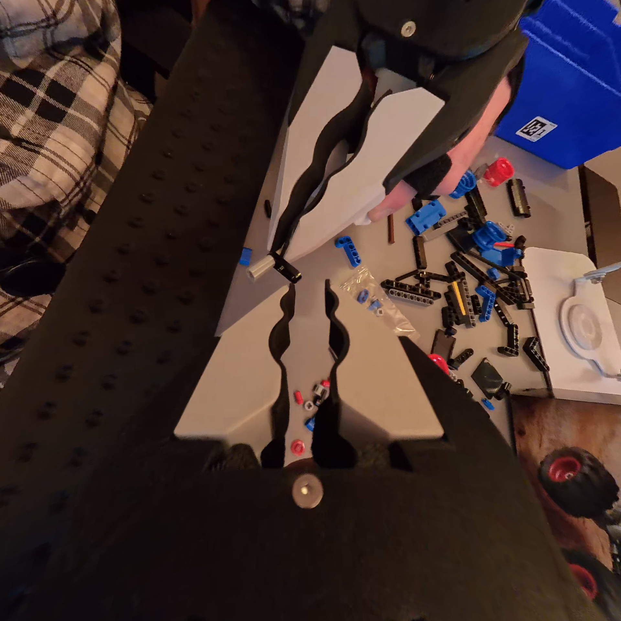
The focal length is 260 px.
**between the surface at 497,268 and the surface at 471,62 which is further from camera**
The surface at 497,268

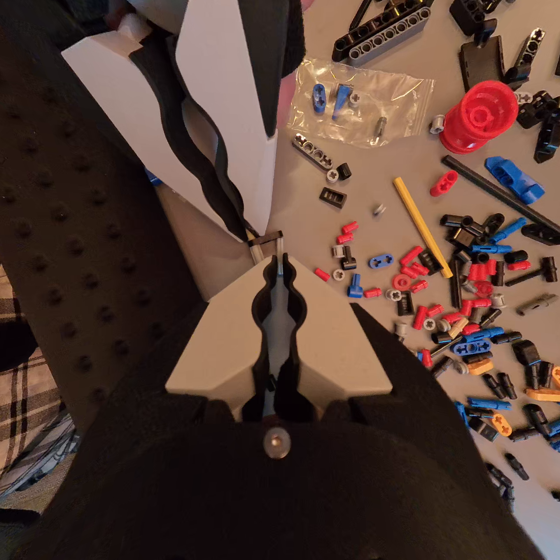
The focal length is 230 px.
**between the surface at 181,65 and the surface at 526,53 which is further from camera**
The surface at 526,53

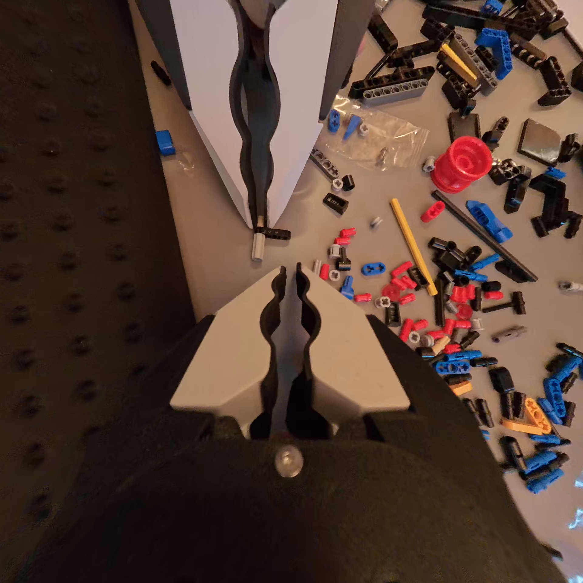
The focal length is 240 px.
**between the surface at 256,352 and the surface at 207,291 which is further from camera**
The surface at 207,291

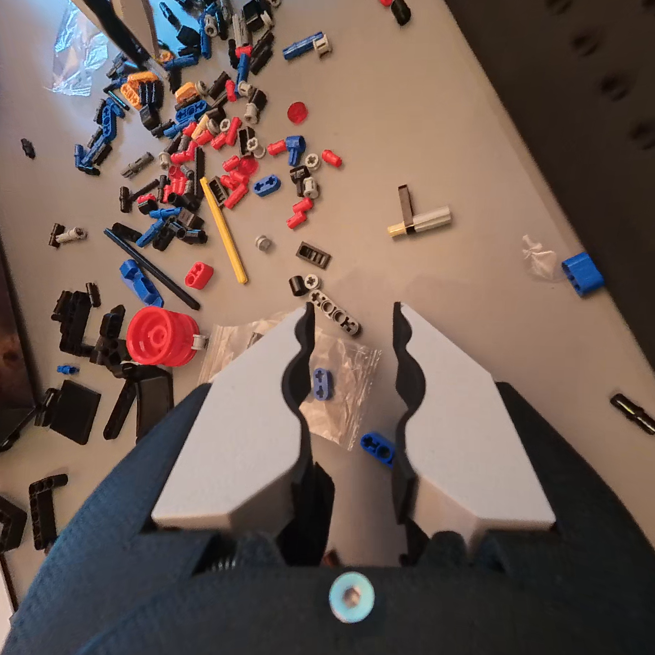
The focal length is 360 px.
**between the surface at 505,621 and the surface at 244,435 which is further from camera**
The surface at 244,435

